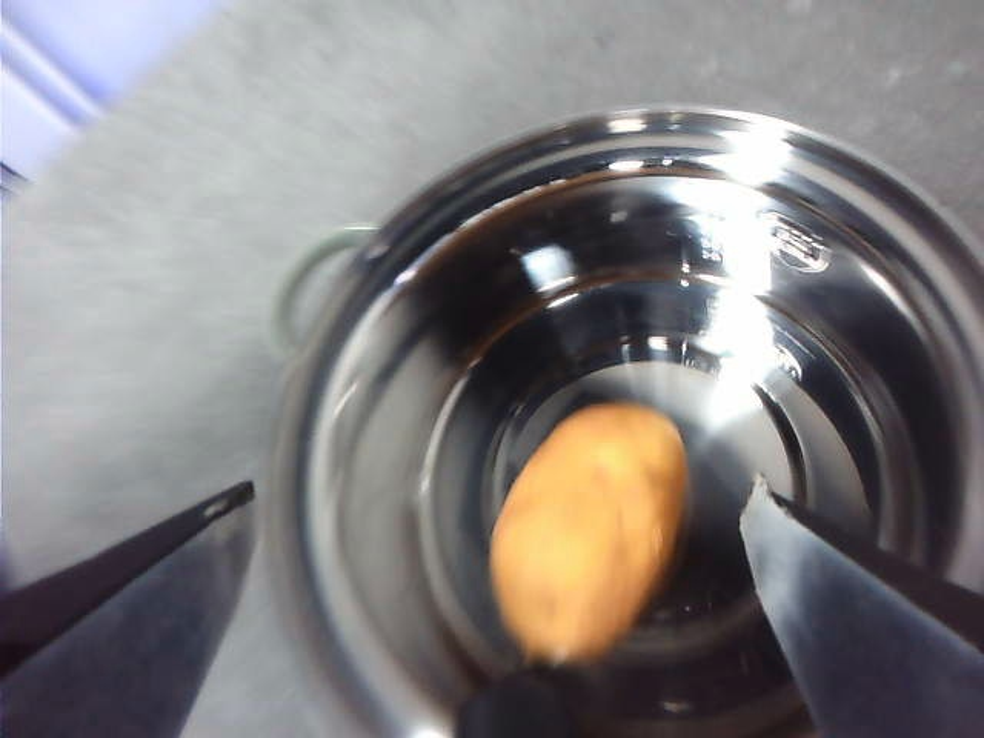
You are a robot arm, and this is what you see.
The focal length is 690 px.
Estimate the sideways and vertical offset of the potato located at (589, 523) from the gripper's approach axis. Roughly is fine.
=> right 3 centimetres; down 6 centimetres
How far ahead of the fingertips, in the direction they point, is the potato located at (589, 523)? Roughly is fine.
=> 8 centimetres
